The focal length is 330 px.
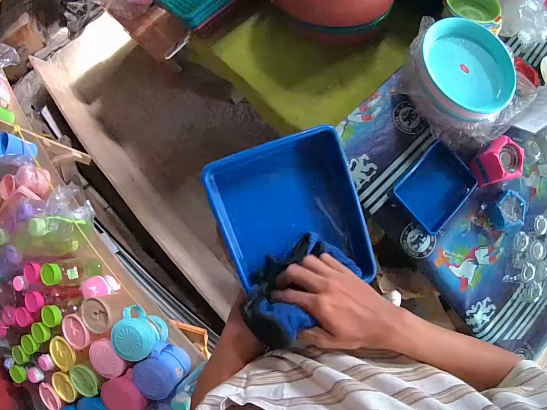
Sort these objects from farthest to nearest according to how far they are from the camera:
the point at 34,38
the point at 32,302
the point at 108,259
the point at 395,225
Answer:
1. the point at 34,38
2. the point at 395,225
3. the point at 108,259
4. the point at 32,302

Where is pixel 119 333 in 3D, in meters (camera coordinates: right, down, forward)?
(-0.353, 0.299, 0.670)

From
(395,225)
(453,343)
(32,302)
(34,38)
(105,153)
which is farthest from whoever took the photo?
(34,38)

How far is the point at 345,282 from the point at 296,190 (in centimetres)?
12.8

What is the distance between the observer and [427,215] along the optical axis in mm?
865

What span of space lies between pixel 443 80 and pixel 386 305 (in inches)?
26.65

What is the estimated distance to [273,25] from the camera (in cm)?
104.6

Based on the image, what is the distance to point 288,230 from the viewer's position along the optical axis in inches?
16.31

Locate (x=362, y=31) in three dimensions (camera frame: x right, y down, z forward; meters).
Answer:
(0.306, -0.595, 1.007)

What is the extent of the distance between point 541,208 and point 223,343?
3.688 ft

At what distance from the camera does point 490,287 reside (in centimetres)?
87.1

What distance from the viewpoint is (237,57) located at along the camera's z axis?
1.026 m

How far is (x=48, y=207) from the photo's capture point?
69.4cm

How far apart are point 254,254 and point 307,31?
0.909 metres

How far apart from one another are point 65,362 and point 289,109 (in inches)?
38.79

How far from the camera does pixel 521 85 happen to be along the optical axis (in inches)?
31.20

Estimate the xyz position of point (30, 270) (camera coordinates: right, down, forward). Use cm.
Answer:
(-63.0, 17.4, 68.5)

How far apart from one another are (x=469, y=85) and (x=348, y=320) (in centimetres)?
76.4

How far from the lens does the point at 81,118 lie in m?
1.504

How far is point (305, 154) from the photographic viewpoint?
41.4cm

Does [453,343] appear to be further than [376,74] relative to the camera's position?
No

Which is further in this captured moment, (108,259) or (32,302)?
(108,259)

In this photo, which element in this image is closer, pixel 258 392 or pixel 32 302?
pixel 258 392
